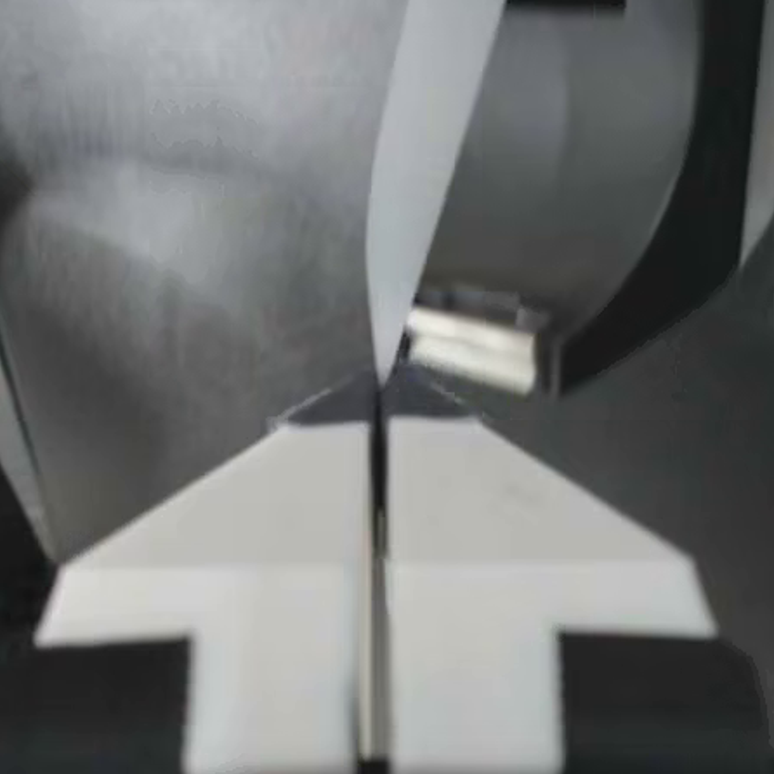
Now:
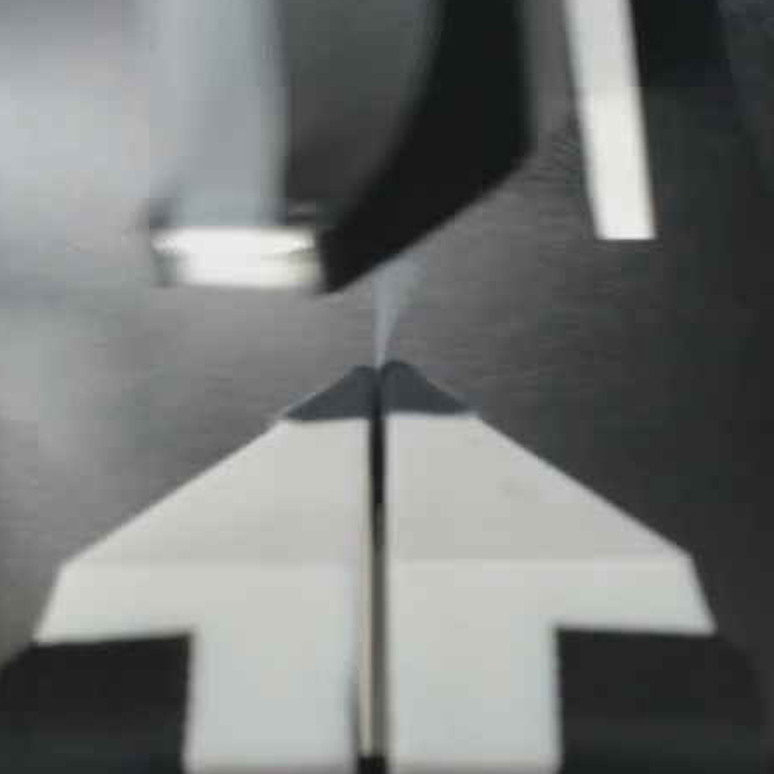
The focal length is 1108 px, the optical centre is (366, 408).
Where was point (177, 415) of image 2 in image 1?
[324, 386]
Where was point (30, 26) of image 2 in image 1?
[226, 19]
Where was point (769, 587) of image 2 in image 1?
out of view
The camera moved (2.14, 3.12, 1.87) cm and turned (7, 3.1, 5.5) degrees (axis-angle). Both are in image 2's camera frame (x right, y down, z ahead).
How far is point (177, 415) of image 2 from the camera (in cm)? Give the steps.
Same point in image 1: (324, 386)
Lens distortion: small
Corrected for the turn = (324, 386) rotated by (-7, -3.1, -5.5) degrees = (268, 529)
Parallax in y = 529 - 415 = 114 px
Pixels from centre = 529 - 408 = 121 px
Depth = (focal length * move down - pixels from centre * move ahead) / parallax = (1108 * 3.12 - 121 * 1.87) / 114 = (3456.96 - 226.27) / 114 = 3230.69 / 114 = 28.3 cm
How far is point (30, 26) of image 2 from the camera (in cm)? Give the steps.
Same point in image 1: (226, 19)
Lens distortion: small
Corrected for the turn = (226, 19) rotated by (-7, -3.1, -5.5) degrees = (141, 180)
Parallax in y = 180 - 26 = 154 px
Pixels from centre = 180 - 408 = -228 px
Depth = (focal length * move down - pixels from centre * move ahead) / parallax = (1108 * 3.12 - (-228) * 1.87) / 154 = (3456.96 - (-426.36)) / 154 = 3883.32 / 154 = 25.2 cm
